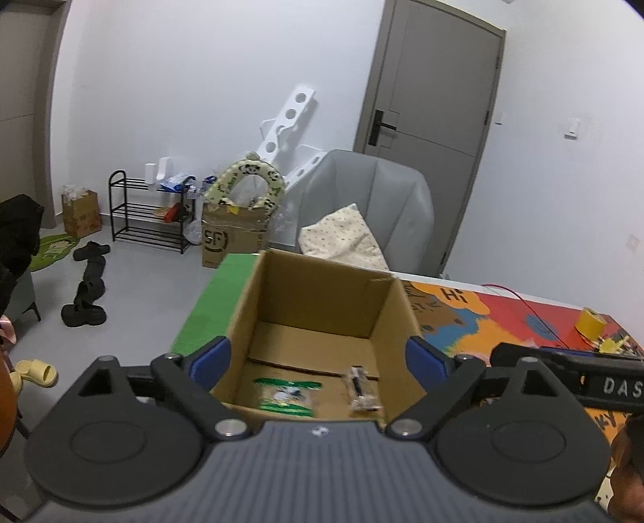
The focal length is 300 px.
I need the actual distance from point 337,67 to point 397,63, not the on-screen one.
0.39 m

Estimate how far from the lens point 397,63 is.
1.52 m

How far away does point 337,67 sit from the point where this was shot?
1.55 m

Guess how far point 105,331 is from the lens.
1.15 m

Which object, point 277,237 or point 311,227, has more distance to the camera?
point 277,237

